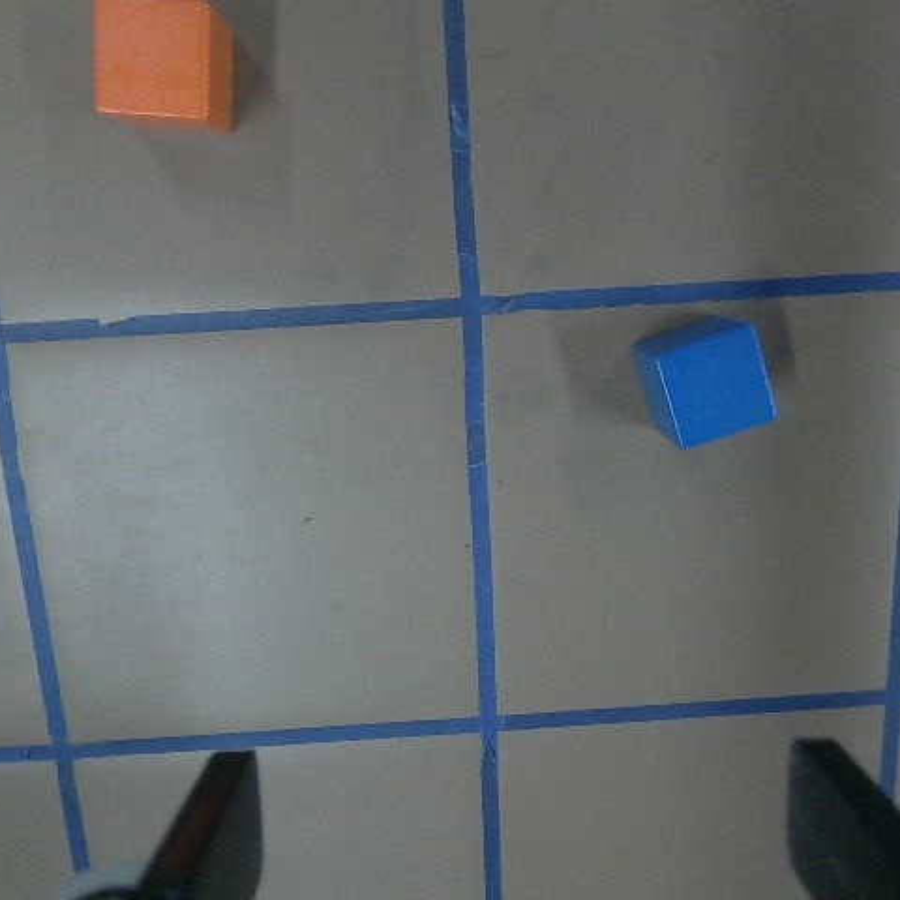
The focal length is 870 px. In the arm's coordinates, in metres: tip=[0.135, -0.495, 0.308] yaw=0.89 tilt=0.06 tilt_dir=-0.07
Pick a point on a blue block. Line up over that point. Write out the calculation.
Blue block: pixel (705, 385)
Spot straight below the gripper: (459, 468)
Gap right in the image ≈ 0.116 m
Gap up in the image ≈ 0.048 m
Image right, in the arm's axes = (cos(yaw), sin(yaw)) = (cos(0.89), sin(0.89)) = (0.629, 0.777)
Image up, in the arm's axes = (-sin(yaw), cos(yaw)) = (-0.777, 0.629)
Move = gap right × image right + gap up × image up = 0.116 × (0.629, 0.777) + 0.048 × (-0.777, 0.629) = (0.036, 0.120) m
Target = tip + move = (0.135, -0.495) + (0.036, 0.120) = (0.171, -0.375) m
Distance to move = √(0.036² + 0.120²) = 0.125 m
Lined up already (within 0.02 m)? 0.125 ≥ 0.02, so no
